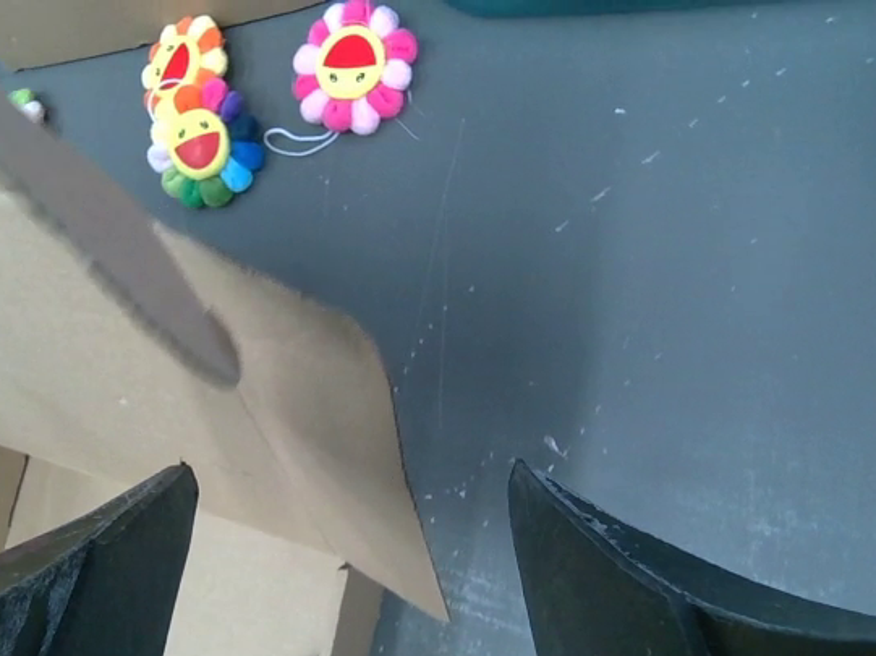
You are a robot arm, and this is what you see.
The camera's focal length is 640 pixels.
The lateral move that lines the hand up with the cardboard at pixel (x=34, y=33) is 21.6cm left.
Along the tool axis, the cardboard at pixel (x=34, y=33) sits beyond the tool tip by 37.2cm.
